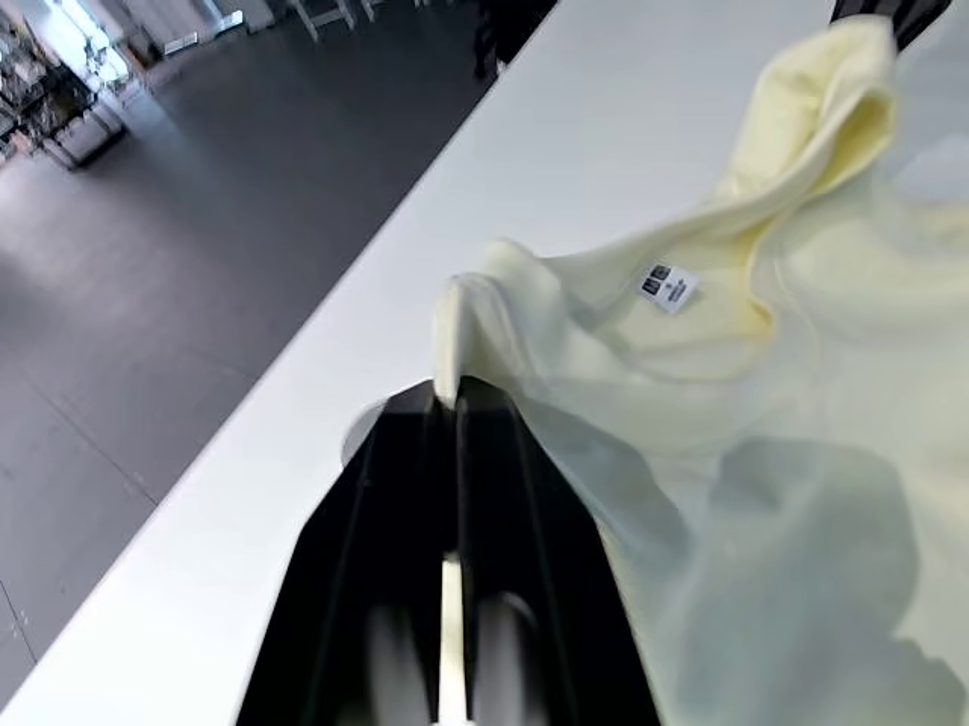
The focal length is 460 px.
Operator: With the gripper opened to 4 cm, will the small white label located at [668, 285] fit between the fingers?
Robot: Yep
